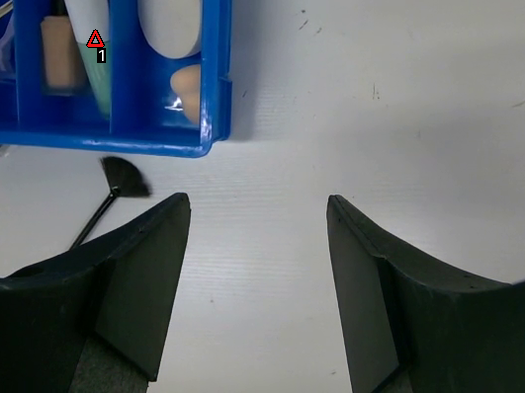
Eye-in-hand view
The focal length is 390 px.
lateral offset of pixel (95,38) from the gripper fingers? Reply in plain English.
Maybe 134 mm to the left.
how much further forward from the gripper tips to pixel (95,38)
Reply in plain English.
182 mm ahead.
